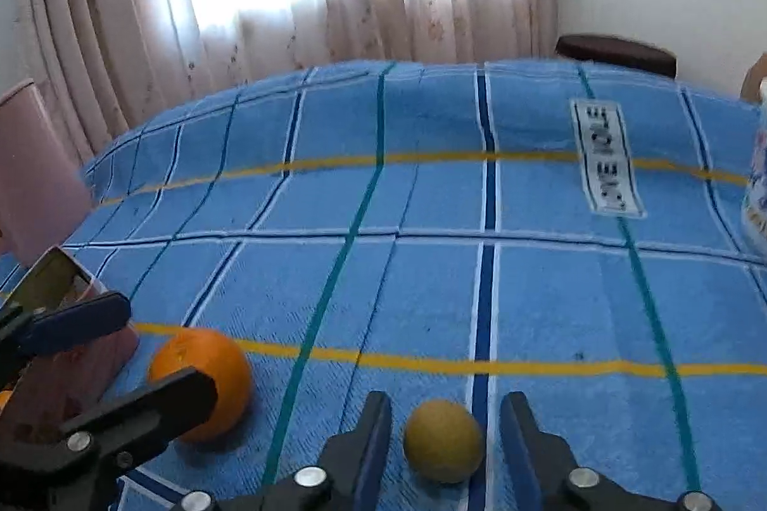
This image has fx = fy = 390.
Please tell me the depth of the stool at (581,47) as seen from the camera.
It's about 143.7 centimetres away.
From this photo, how wide is the small dull yellow-brown round fruit at (443,442)?
That'd be about 2.5 centimetres.
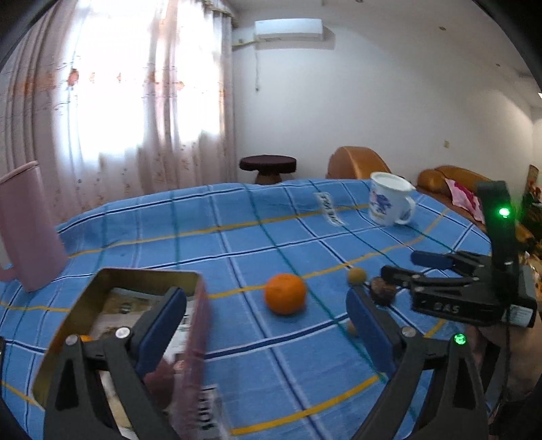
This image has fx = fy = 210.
Please tell me the depth of the orange at (285,293) as seen from the camera.
It's about 20.3 centimetres away.
From this photo, how wide is the orange at (285,293)?
That'd be about 4.4 centimetres.
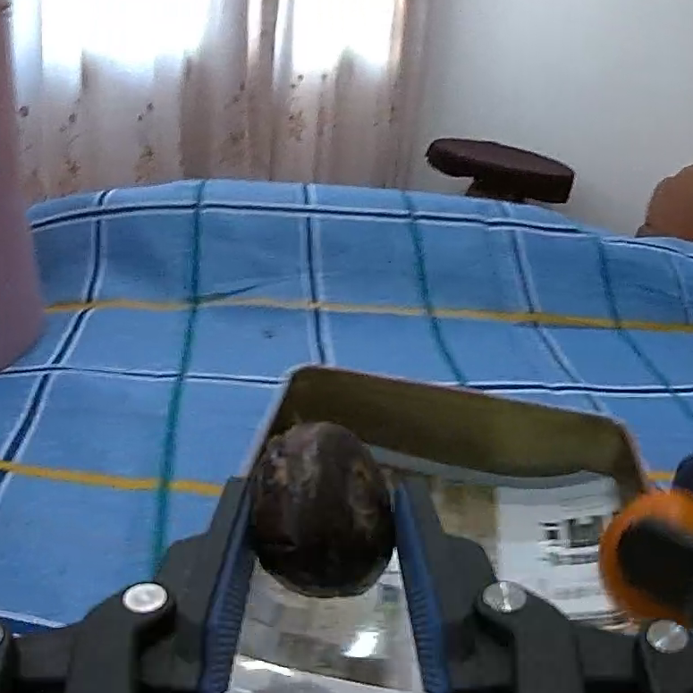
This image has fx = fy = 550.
Please tell me the depth of the purple fruit as seen from the camera.
It's about 10.3 centimetres away.
From this photo, how wide is the purple fruit?
That'd be about 2.9 centimetres.
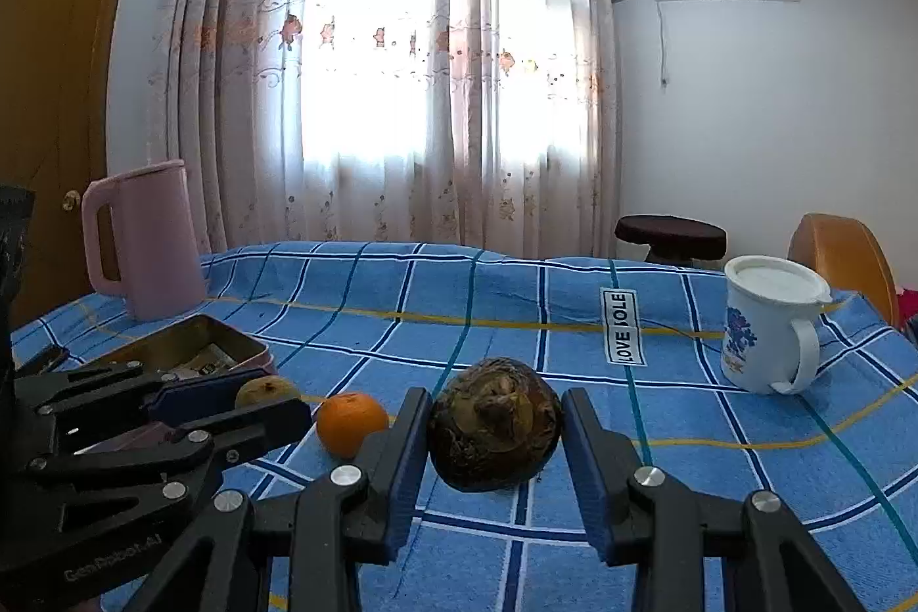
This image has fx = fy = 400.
Please tell me the depth of the tall pink plastic jug as seen from the camera.
It's about 41.8 centimetres away.
From this photo, how wide is the dark brown rough fruit?
That'd be about 4.1 centimetres.
